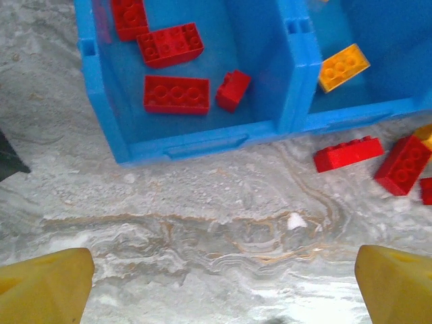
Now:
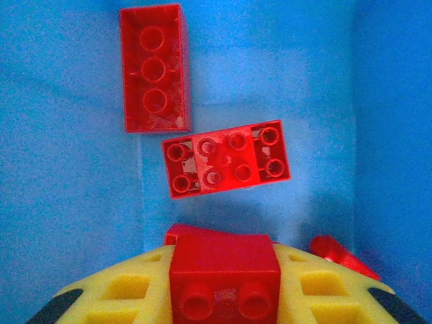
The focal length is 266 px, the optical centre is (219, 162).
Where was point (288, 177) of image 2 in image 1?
[202, 45]
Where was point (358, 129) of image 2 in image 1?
[233, 29]
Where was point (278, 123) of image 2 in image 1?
[193, 23]
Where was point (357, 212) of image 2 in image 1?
[240, 66]
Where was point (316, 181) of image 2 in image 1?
[219, 56]
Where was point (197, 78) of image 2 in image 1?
[149, 13]
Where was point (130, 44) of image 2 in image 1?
out of view
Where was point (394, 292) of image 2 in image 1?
on the gripper
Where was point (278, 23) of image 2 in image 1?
out of view
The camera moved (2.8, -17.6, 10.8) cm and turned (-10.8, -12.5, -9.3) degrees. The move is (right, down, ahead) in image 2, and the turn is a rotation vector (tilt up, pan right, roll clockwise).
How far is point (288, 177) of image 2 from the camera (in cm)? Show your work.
Same point in image 1: (202, 45)
Lens distortion: small
With the camera's turn undone = (202, 45) rotated by (10.8, 12.5, 9.3) degrees = (288, -20)
Parallax in y = -20 − 177 = -197 px
Pixels from centre = -20 − 162 = -182 px
Depth = (focal length × move down − pixels from centre × move ahead) / parallax = (266 × (-17.6) − (-182) × 10.8) / (-197) = (-4681.6 − (-1965.6)) / (-197) = -2716 / (-197) = 13.8 cm
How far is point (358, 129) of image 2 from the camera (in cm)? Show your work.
Same point in image 1: (233, 29)
Lens distortion: small
With the camera's turn undone = (233, 29) rotated by (10.8, 12.5, 9.3) degrees = (329, -40)
Parallax in y = -40 − 129 = -169 px
Pixels from centre = -40 − 162 = -202 px
Depth = (focal length × move down − pixels from centre × move ahead) / parallax = (266 × (-17.6) − (-202) × 10.8) / (-169) = (-4681.6 − (-2181.6)) / (-169) = -2500 / (-169) = 14.8 cm
